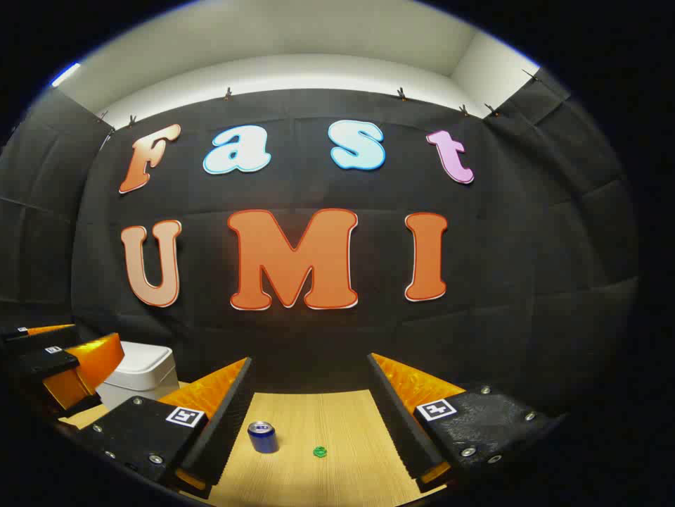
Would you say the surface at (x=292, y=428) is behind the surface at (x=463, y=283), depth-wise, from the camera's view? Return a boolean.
false
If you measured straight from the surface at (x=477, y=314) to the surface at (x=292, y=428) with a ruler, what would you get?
roughly 90 cm
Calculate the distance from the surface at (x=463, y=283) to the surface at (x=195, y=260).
roughly 103 cm
